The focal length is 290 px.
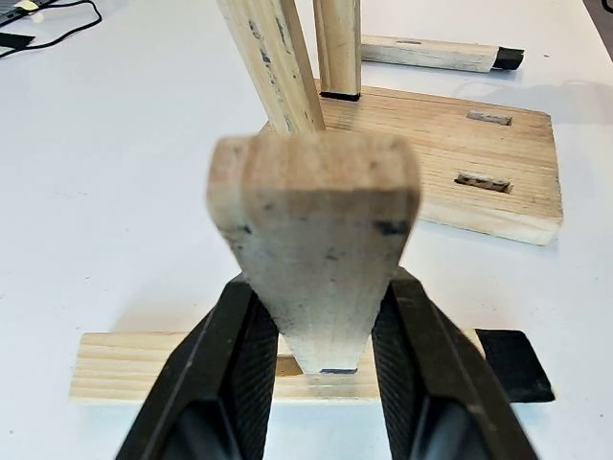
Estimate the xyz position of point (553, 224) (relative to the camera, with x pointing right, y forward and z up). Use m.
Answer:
(0.158, 0.193, 0.016)

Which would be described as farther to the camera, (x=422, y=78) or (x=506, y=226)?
(x=422, y=78)

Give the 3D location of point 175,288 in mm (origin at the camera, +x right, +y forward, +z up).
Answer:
(-98, 204, -29)

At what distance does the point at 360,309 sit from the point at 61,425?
0.19 metres

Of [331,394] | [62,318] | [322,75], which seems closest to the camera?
[331,394]

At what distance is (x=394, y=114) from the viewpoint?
271 millimetres

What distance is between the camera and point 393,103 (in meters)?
0.28

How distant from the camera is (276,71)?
18.1cm

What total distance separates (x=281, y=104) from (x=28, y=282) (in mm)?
227

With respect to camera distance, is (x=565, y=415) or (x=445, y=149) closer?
(x=565, y=415)

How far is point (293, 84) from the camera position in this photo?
0.618 ft

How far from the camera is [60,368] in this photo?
0.574 feet

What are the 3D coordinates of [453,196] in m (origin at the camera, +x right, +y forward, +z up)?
(0.098, 0.207, 0.037)

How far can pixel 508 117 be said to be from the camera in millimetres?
256

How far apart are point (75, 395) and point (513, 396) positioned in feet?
0.75

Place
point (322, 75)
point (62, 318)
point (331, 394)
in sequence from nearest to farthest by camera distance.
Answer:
point (331, 394) < point (62, 318) < point (322, 75)

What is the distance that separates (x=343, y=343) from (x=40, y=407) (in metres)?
0.19

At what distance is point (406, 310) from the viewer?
0.214ft

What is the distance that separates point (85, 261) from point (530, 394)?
11.72 inches

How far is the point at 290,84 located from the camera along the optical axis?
188mm

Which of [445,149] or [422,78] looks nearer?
[445,149]

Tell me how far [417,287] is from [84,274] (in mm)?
243

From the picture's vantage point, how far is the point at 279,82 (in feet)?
0.61
